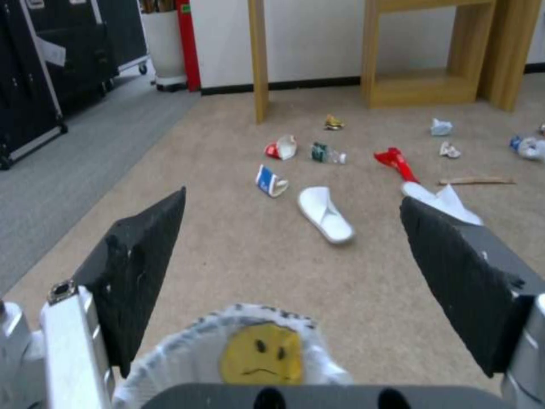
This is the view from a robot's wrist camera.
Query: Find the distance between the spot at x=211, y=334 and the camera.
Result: 0.30 m
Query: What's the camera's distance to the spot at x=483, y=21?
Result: 1.43 m
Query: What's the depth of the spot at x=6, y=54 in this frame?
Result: 1.43 m
